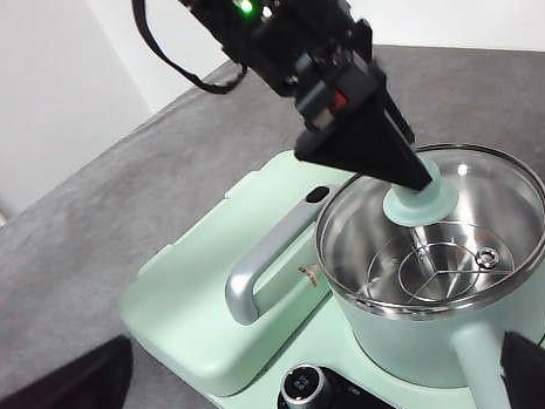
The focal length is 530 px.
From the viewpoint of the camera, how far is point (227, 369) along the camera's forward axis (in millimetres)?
398

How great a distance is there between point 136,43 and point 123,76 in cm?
16.6

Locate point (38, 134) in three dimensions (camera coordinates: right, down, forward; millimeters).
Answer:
(-636, -191, 1518)

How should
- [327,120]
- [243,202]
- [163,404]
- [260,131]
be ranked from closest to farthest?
1. [327,120]
2. [163,404]
3. [243,202]
4. [260,131]

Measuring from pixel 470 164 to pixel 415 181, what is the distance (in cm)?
6.0

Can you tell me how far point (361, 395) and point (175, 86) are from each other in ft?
4.163

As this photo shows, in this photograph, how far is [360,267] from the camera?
1.200 feet

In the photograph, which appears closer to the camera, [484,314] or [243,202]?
[484,314]

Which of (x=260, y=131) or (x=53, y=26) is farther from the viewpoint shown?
(x=53, y=26)

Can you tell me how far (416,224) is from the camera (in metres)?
0.313

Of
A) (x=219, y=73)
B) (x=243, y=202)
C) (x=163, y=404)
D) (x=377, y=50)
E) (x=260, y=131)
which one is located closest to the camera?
(x=163, y=404)

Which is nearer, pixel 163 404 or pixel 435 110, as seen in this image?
pixel 163 404

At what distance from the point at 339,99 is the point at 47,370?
1.597ft

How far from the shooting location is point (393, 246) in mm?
376

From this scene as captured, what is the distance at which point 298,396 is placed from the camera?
36.4 centimetres

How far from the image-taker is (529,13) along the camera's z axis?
0.700 meters

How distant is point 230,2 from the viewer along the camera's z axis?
0.262 meters

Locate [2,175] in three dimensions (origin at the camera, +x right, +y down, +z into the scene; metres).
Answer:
(-0.719, -0.077, 1.494)

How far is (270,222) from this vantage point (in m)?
0.498

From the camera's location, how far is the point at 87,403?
4.10 inches

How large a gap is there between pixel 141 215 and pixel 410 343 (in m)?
0.524

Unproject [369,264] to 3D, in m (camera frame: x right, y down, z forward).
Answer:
(0.069, 0.043, 0.371)

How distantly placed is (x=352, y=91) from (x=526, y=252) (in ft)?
0.487
